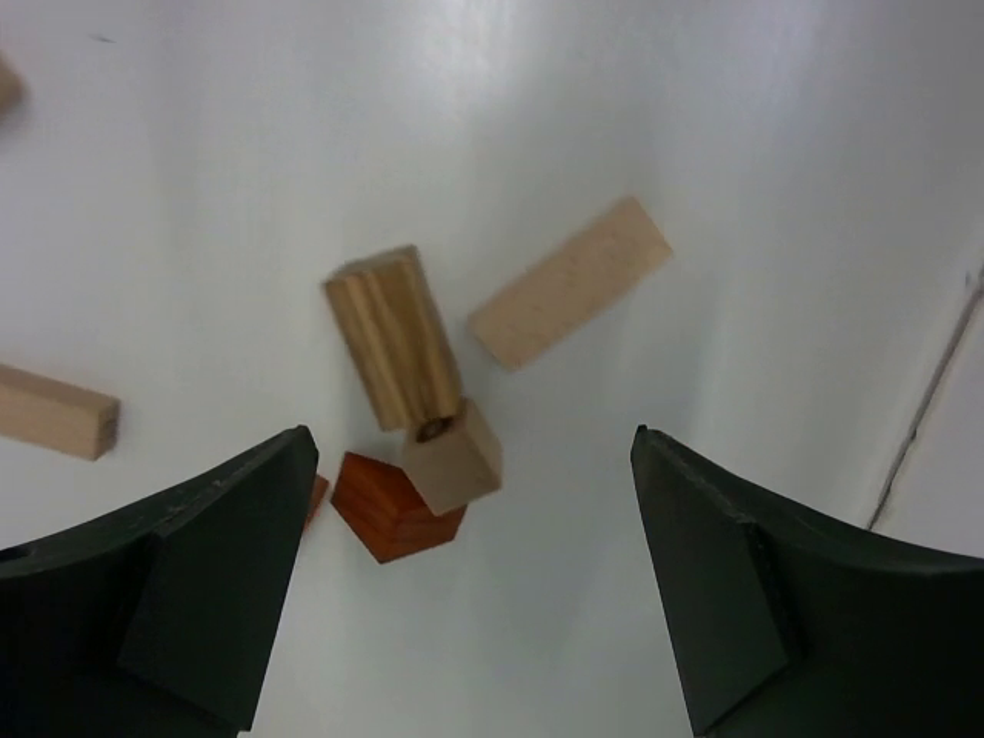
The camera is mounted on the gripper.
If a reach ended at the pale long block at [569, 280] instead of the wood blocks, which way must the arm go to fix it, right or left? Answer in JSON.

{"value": "left"}

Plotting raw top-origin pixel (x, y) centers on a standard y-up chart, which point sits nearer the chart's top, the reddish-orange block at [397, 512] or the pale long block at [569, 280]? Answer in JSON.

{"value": "the reddish-orange block"}

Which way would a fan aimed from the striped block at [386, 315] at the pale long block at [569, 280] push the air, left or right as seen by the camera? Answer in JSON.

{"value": "right"}

